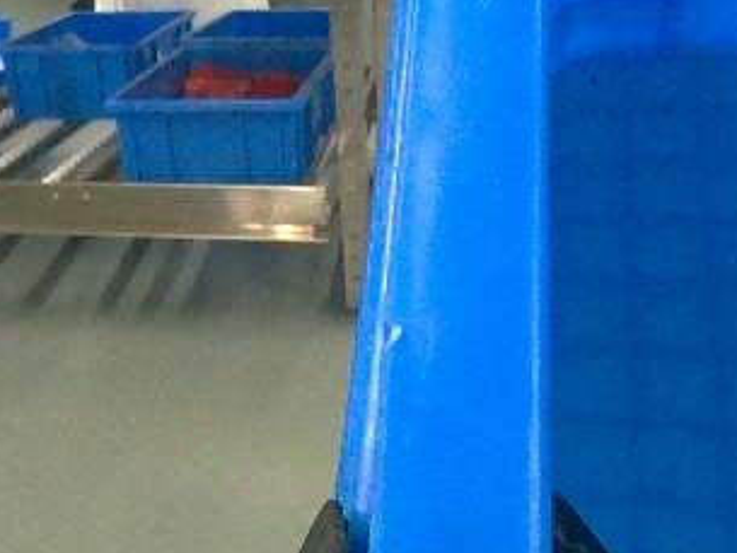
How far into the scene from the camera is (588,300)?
0.272 metres

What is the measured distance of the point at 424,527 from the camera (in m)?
0.081

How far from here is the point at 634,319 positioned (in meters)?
0.268

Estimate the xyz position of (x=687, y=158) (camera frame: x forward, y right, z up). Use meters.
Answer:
(0.293, 0.094, 0.035)

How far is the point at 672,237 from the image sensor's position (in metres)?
0.280

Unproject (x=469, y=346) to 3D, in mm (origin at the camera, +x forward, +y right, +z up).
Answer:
(90, 9, -7)

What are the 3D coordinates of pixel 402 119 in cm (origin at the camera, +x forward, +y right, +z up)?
(11.1, 0.4, 1.8)

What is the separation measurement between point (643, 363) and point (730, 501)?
42 millimetres

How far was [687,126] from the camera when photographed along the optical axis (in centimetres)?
29.8

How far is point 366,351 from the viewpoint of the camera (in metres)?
0.099

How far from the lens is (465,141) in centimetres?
10.5

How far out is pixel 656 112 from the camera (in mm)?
302

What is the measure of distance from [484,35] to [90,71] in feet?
7.324

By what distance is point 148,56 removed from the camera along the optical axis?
7.358 feet

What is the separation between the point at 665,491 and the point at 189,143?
156.7 centimetres

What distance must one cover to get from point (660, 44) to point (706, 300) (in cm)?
8.8
